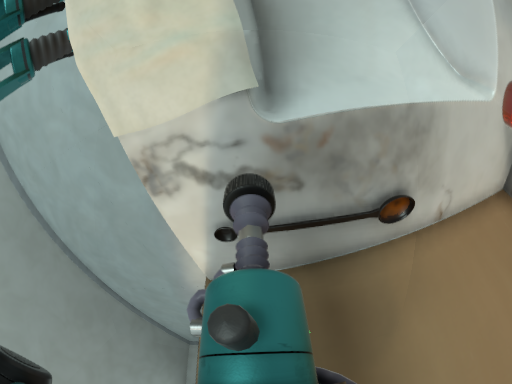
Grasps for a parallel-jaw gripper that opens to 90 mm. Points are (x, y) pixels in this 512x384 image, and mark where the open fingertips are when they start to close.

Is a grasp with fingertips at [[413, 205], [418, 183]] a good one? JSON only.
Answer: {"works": false, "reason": "slips"}

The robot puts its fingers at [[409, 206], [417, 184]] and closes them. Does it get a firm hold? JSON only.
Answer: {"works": false, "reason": "slips"}

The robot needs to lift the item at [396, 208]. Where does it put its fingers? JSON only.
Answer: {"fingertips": [[346, 223], [347, 201]]}

